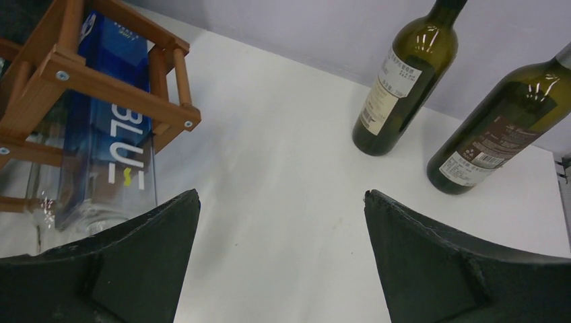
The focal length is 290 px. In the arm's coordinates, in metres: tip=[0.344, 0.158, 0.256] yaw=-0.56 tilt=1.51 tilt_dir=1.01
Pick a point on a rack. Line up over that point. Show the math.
Rack: at (48, 70)
Where the gripper would land: (261, 295)
Gap right in the picture ≈ -0.165 m
Gap up in the picture ≈ 0.098 m
Picture right, in the arm's axes = (cos(yaw), sin(yaw)) = (cos(-0.56), sin(-0.56)) = (0.847, -0.531)
Picture up, in the arm's axes = (-sin(yaw), cos(yaw)) = (0.531, 0.847)
Move = gap right × picture right + gap up × picture up = -0.165 × (0.847, -0.531) + 0.098 × (0.531, 0.847) = (-0.088, 0.171) m
New position = tip + move = (0.344, 0.158) + (-0.088, 0.171) = (0.256, 0.329) m
Length of the move = √((-0.088)² + 0.171²) = 0.192 m
Lined up before moving (within 0.02 m)? 0.192 ≥ 0.02, so no
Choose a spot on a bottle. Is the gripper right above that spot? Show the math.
Bottle: at (421, 56)
Where the gripper would land: (261, 295)
Gap right in the picture ≈ 0.165 m
Gap up in the picture ≈ 0.220 m
Picture right, in the arm's axes = (cos(yaw), sin(yaw)) = (cos(-0.56), sin(-0.56)) = (0.847, -0.531)
Picture up, in the arm's axes = (-sin(yaw), cos(yaw)) = (0.531, 0.847)
Move = gap right × picture right + gap up × picture up = 0.165 × (0.847, -0.531) + 0.220 × (0.531, 0.847) = (0.257, 0.099) m
New position = tip + move = (0.344, 0.158) + (0.257, 0.099) = (0.601, 0.257) m
Length of the move = √(0.257² + 0.099²) = 0.275 m
Lined up (within 0.02 m)? 0.275 ≥ 0.02, so no
